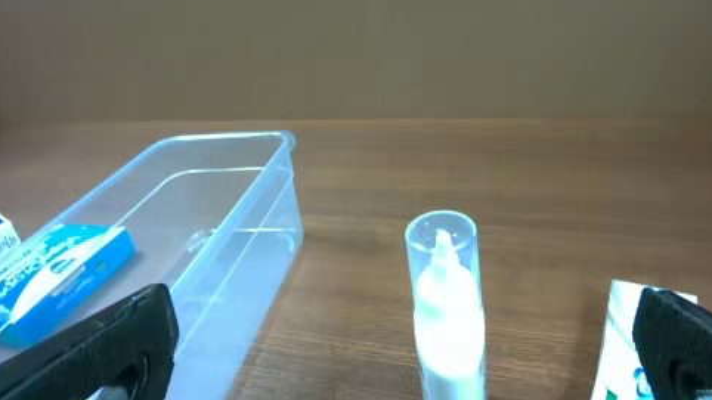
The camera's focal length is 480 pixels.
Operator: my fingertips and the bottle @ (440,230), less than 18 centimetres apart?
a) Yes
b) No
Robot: a
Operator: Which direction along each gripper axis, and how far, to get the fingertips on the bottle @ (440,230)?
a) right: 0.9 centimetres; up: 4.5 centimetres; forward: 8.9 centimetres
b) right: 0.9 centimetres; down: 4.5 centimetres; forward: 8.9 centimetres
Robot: b
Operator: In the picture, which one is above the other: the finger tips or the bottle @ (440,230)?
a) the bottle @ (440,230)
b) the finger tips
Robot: a
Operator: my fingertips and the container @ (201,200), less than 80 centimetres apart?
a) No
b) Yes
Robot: b
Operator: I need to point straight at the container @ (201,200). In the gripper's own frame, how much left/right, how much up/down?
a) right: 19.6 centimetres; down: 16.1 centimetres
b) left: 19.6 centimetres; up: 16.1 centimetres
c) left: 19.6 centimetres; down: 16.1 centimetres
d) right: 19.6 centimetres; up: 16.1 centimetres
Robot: c
